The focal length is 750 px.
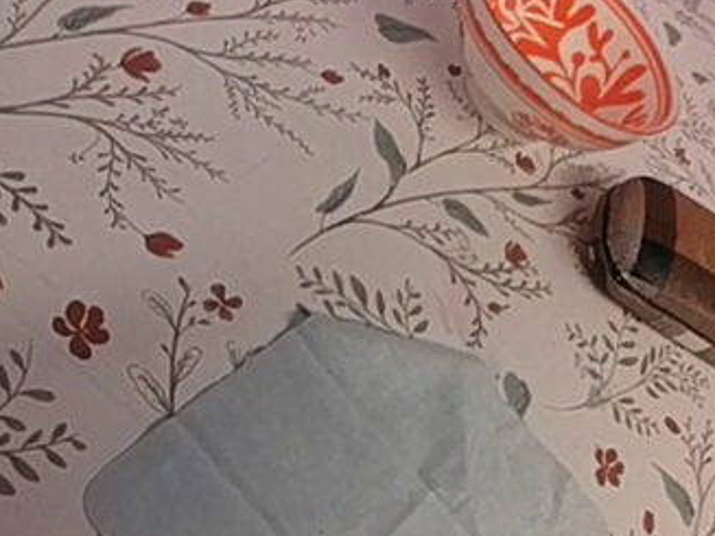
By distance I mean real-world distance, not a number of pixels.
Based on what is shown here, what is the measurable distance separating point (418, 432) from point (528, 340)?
0.07 meters

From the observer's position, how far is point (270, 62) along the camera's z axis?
0.29 m

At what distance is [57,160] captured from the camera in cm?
22.6

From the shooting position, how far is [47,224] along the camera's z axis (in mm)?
215

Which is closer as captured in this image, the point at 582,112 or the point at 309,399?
the point at 309,399

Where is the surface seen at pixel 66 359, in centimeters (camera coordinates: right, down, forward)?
(-8.3, 2.6, 20.0)

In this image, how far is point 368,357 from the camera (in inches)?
9.57

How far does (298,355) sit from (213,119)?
0.09 m

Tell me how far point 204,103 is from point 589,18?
199mm

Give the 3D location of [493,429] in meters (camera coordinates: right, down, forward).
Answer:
(0.047, 0.057, 0.255)

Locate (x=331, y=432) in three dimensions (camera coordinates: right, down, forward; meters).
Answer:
(-0.008, 0.051, 0.226)

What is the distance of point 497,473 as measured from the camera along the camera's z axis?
0.809 feet

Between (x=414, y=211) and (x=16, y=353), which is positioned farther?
(x=414, y=211)

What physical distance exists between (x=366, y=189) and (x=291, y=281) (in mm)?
54

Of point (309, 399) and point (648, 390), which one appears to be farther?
point (648, 390)

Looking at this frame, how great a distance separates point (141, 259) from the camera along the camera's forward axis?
0.23 m

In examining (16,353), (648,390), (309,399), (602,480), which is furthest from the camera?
(648,390)

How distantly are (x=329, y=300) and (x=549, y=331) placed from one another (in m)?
0.10

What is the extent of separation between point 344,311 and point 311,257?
0.02 metres

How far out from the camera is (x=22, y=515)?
0.17 m

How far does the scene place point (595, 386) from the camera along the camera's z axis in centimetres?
28.8

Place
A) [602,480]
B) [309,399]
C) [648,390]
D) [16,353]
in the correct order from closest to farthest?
[16,353], [309,399], [602,480], [648,390]

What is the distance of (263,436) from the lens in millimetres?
216
